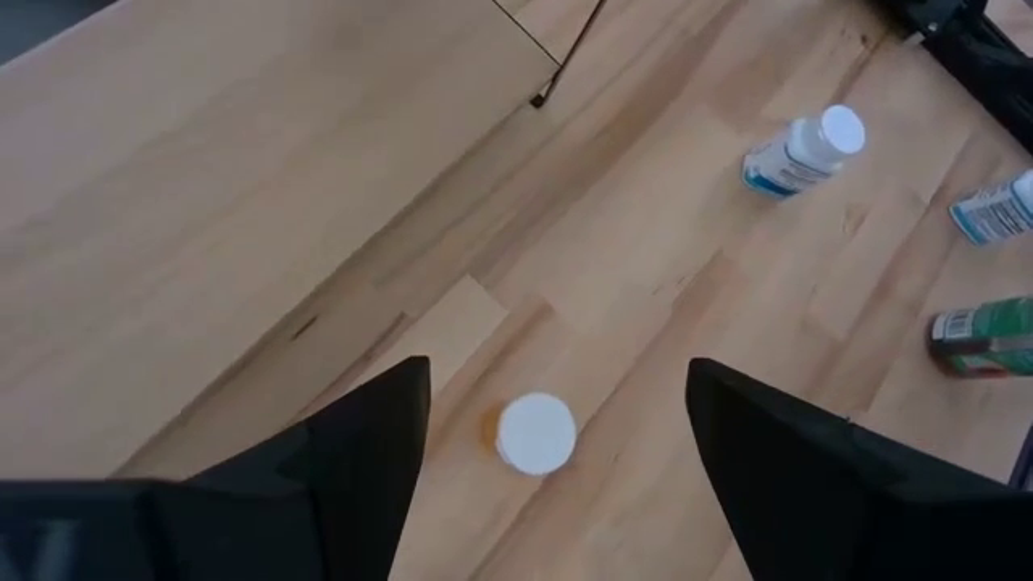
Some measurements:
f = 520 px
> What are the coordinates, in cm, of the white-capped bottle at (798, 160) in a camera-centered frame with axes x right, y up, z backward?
(21.7, 10.5, -40.4)
